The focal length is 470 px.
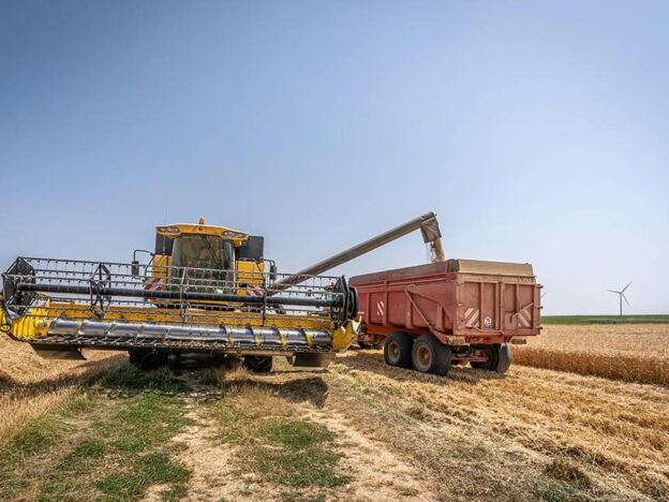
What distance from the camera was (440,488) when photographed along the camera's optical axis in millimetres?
3652

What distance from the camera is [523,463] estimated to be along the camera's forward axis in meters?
4.25

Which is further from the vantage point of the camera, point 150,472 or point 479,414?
point 479,414

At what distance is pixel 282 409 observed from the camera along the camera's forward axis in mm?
5955

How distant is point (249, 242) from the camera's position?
10859 millimetres

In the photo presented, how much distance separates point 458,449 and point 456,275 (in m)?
5.72

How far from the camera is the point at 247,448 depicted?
4.41 m

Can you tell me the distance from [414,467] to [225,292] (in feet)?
19.3

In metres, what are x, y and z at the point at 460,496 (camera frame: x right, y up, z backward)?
(0.95, -1.85, -3.53)

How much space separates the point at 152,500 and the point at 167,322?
4333mm

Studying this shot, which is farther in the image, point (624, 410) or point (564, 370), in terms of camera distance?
point (564, 370)

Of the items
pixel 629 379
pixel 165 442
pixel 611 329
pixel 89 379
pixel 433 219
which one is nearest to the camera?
pixel 165 442

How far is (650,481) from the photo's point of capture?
3857 mm

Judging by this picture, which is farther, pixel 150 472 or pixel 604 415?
pixel 604 415

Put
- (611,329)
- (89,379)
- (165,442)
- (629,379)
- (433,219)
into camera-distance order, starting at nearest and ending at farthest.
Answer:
(165,442) → (89,379) → (629,379) → (433,219) → (611,329)

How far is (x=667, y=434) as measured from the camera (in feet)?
17.9

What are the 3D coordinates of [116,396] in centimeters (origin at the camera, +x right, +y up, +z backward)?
(-301, -201, -636)

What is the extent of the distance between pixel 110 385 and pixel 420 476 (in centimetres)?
517

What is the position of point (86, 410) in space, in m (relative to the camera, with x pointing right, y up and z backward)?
(-2.99, -1.92, -5.54)

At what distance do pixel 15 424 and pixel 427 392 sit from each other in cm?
561

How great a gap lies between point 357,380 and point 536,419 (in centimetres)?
364

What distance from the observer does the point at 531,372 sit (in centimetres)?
1126

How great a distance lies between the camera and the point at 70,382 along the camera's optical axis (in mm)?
7086
